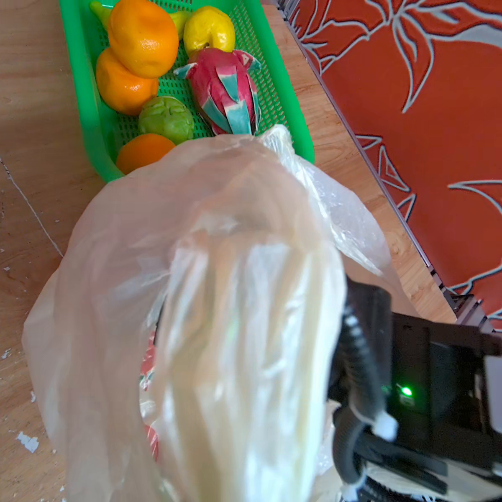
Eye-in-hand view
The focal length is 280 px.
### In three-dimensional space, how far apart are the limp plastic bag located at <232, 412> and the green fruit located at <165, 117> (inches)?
They're about 12.2in apart.

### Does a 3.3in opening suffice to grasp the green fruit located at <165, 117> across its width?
Yes

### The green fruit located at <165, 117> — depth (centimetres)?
It's roughly 32.1cm from the lens.

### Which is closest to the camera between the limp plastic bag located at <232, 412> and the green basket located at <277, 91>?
Should be the limp plastic bag.

